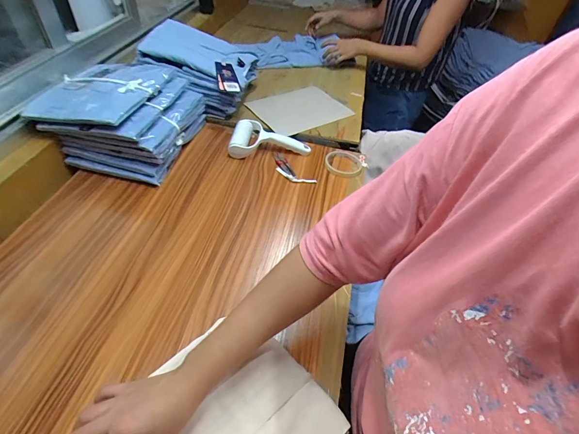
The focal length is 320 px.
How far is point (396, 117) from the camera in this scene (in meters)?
1.25

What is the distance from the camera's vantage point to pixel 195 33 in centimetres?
85.8

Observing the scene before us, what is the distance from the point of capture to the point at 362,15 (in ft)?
4.44

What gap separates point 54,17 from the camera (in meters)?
0.69

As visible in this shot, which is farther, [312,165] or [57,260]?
[312,165]

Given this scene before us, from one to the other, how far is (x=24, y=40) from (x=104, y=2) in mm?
233

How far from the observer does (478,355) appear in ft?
0.66

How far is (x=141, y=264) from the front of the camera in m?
0.56

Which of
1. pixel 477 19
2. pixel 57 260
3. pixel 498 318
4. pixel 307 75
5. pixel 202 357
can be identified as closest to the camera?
pixel 498 318

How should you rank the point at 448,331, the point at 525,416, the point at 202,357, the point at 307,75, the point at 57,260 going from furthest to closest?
the point at 307,75
the point at 57,260
the point at 202,357
the point at 448,331
the point at 525,416

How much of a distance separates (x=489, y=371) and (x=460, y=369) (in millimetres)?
17

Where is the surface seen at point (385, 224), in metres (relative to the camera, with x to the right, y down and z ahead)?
(0.091, 0.007, 0.301)

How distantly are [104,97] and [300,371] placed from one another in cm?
62.9

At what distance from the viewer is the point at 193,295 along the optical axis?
52.0 centimetres

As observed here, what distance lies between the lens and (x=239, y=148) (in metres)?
0.74

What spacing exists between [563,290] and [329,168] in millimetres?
625

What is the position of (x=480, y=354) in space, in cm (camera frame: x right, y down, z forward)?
(11.9, 8.6, 19.9)

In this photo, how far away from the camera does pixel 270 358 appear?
42.8cm

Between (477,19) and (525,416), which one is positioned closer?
(525,416)

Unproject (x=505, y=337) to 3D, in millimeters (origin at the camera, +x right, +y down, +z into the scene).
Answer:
(127, 71, 188)

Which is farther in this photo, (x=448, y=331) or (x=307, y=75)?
(x=307, y=75)

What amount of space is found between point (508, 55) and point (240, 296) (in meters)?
1.93

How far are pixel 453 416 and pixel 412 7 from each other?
1213 millimetres
